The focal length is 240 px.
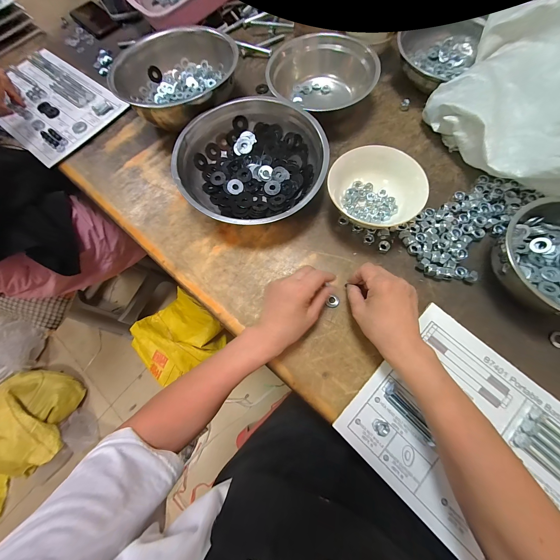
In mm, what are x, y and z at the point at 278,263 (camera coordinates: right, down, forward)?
(-3, -28, 402)

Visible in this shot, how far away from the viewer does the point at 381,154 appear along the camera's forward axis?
14.53 inches

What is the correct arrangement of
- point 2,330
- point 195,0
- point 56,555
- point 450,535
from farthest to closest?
point 2,330
point 195,0
point 450,535
point 56,555

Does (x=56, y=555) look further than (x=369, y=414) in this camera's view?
No

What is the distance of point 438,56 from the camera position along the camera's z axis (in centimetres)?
52.8

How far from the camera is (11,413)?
853 millimetres

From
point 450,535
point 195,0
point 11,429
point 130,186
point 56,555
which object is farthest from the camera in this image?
point 11,429

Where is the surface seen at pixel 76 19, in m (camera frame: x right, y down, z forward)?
(-0.612, -0.784, 0.714)

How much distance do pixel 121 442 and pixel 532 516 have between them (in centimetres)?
37.3

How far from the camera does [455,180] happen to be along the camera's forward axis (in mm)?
434

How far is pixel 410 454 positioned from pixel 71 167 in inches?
31.30

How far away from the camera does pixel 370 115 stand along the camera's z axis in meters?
0.49

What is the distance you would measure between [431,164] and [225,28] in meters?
0.64

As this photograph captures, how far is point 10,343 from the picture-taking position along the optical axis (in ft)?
3.44

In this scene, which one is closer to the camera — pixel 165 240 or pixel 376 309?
pixel 376 309

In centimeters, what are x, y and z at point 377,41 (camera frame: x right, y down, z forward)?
(20.2, -49.2, 49.0)

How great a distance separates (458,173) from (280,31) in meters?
0.58

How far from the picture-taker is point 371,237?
0.40m

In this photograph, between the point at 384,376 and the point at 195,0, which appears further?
the point at 195,0

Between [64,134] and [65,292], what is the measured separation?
1.369 ft

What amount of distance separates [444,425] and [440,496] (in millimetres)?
127

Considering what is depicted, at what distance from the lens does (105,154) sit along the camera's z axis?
517mm

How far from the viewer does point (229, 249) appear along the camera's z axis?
415 mm
